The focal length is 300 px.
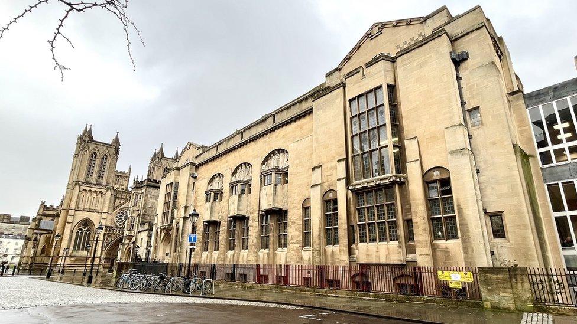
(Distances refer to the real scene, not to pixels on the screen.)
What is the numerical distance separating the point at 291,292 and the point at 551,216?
13271 mm

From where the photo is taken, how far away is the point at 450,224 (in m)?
13.6

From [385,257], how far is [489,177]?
6.03m

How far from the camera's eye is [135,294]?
53.2 feet

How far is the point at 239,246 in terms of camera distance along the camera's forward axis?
84.5 feet

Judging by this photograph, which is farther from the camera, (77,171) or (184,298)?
(77,171)

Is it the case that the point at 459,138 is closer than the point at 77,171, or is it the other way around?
the point at 459,138

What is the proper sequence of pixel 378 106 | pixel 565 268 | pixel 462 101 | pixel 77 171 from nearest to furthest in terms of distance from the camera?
pixel 565 268 → pixel 462 101 → pixel 378 106 → pixel 77 171

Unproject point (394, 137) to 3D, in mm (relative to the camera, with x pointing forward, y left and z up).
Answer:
(16562, -5895, 1387)

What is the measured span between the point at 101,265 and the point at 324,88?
2196 inches

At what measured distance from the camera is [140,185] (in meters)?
51.1

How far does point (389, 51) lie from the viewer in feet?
62.0

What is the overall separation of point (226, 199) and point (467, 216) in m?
20.9

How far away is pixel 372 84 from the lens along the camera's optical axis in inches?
704

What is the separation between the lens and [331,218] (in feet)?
61.2

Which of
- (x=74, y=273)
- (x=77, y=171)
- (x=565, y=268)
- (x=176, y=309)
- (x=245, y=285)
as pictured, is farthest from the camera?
(x=77, y=171)

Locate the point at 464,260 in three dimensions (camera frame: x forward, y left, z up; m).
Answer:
(12.30, -7.32, -4.09)

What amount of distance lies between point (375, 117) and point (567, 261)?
10778 mm

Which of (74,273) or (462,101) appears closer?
(462,101)

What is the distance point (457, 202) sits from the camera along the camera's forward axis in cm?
1307

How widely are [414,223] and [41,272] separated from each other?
5209cm

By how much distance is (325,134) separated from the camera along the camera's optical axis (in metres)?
20.3

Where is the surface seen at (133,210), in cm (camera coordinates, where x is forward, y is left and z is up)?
(4891, 2560, -809)
